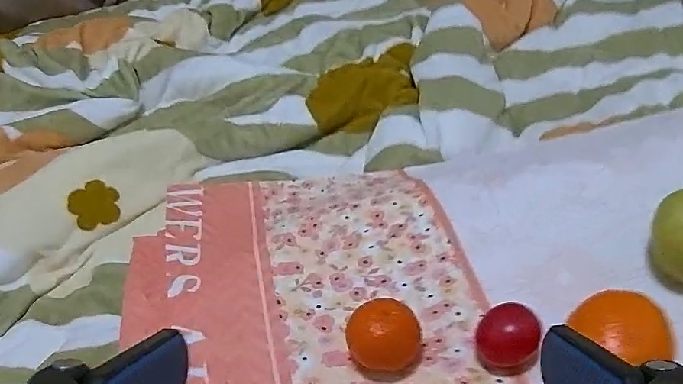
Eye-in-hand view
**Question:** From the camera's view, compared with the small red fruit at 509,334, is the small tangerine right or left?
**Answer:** Left

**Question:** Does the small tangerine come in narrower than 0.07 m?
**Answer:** Yep

